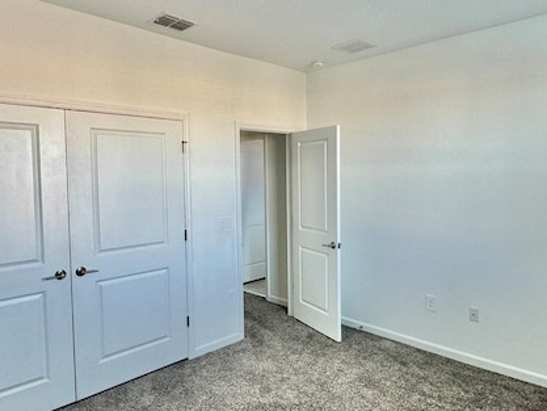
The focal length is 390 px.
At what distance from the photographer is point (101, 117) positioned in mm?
2854

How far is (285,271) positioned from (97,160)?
2758 millimetres

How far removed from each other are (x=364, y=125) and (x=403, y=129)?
433 millimetres

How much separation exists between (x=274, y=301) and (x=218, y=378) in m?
1.99

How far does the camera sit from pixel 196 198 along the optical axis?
3.46m

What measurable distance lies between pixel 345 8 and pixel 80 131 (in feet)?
6.65

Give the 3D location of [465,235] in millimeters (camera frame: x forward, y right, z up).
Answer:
(3292, 1609, -252)

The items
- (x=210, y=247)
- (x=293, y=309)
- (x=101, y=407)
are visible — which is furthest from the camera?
(x=293, y=309)

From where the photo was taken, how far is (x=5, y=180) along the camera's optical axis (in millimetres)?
2466

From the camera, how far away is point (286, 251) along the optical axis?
4.86 metres

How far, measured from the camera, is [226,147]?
3.65 metres

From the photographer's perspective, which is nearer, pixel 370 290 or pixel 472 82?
pixel 472 82

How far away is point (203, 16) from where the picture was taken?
279cm

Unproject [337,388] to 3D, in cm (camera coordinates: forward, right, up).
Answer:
(294, 48, -135)

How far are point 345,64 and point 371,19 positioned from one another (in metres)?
1.15

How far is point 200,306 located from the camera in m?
3.52

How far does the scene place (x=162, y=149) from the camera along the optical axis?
320 cm

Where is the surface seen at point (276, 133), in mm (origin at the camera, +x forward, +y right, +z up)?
(4527, 34, 833)

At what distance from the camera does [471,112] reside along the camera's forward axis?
3208mm

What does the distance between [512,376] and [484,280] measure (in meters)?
0.74

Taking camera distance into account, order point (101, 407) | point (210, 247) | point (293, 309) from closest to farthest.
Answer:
point (101, 407)
point (210, 247)
point (293, 309)

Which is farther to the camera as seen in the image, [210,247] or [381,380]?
[210,247]
